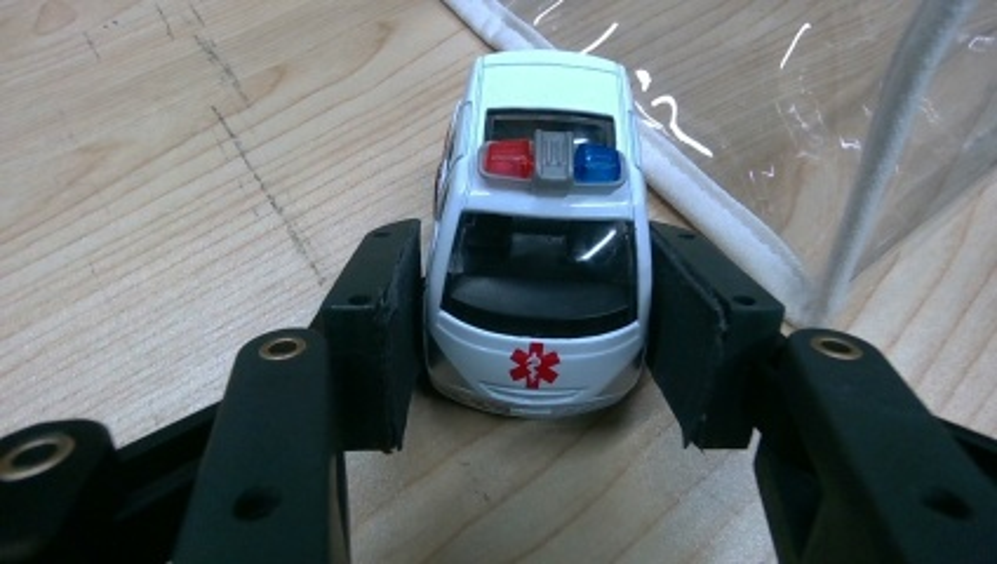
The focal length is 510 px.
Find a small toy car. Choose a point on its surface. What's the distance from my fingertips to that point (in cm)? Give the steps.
Where the fingertips would meet: at (521, 259), depth: about 10.8 cm
Small toy car: at (537, 266), depth: about 8.7 cm
Ahead = object depth - fingertip depth = 8.7 - 10.8 = -2.1 cm
Right of the fingertips: about 0.2 cm
Down from the fingertips: about 0.2 cm
Straight-line distance = sqrt(ahead^2 + right^2 + down^2) = sqrt((-2.1)^2 + 0.2^2 + 0.2^2) = 2.1 cm
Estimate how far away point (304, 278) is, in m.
0.113
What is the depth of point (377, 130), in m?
0.132
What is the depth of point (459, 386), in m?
0.088
